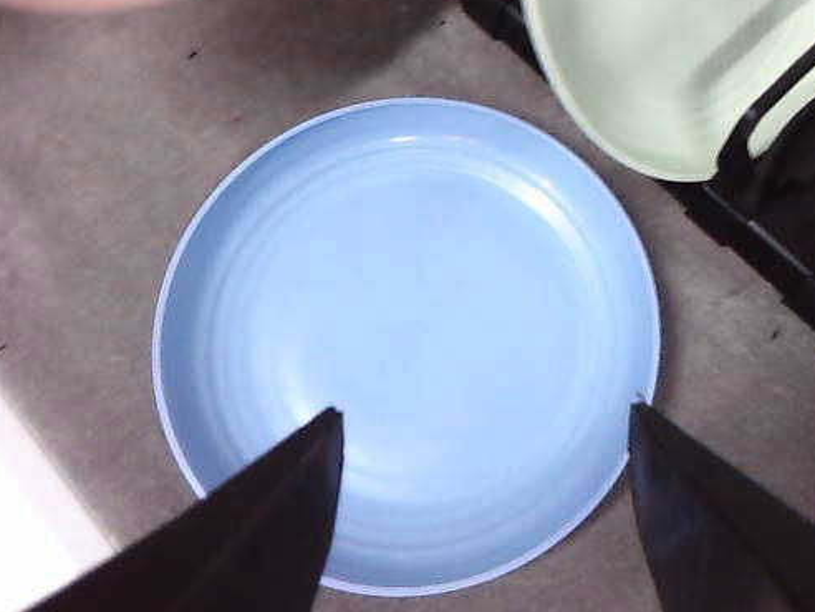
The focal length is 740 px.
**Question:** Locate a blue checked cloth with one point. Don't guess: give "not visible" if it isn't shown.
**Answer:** not visible

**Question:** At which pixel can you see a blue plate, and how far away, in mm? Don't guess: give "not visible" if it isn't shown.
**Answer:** (411, 335), 317 millimeters

